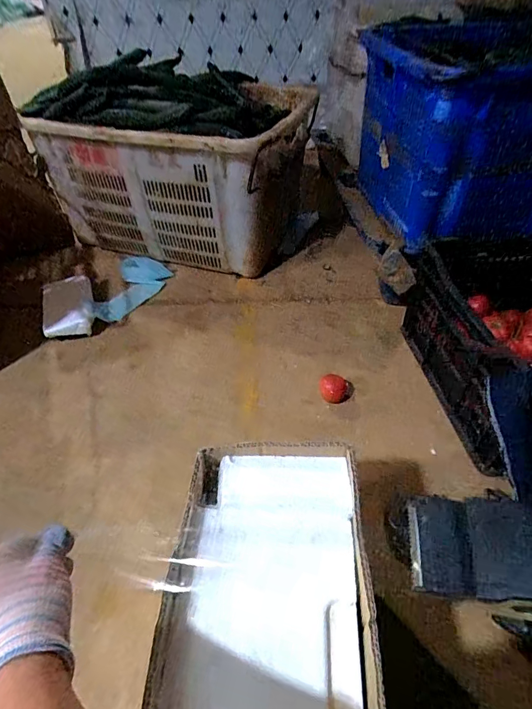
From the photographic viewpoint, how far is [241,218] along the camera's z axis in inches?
40.05

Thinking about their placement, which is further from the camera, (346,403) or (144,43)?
(144,43)

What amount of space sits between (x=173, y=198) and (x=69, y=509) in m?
0.727

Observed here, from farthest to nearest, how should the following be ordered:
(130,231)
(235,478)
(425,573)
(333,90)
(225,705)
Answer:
(333,90) → (130,231) → (235,478) → (225,705) → (425,573)

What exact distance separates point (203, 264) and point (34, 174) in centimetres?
49.5

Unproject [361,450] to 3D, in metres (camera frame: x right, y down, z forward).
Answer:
(0.177, 0.179, 0.742)

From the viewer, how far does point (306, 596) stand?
35.3cm

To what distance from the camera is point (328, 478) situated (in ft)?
1.369

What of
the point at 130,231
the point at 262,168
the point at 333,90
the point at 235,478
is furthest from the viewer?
the point at 333,90

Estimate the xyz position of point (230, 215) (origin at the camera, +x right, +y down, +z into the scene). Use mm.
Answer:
(-90, -350, 1005)

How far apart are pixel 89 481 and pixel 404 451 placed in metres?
0.584

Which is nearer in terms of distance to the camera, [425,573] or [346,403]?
[425,573]

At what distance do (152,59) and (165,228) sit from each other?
1100 millimetres

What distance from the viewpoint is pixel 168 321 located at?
3.254 feet

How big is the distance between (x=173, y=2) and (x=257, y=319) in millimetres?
1302

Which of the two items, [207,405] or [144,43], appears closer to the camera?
[207,405]

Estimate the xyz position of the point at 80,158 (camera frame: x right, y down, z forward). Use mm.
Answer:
(-450, -478, 972)

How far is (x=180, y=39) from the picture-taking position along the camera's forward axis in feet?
5.214

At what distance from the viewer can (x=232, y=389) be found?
87.3cm

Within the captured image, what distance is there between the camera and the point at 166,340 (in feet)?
3.152

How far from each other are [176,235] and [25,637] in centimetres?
97.9

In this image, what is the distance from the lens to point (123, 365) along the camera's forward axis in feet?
2.956

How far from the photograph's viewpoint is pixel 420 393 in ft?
2.792
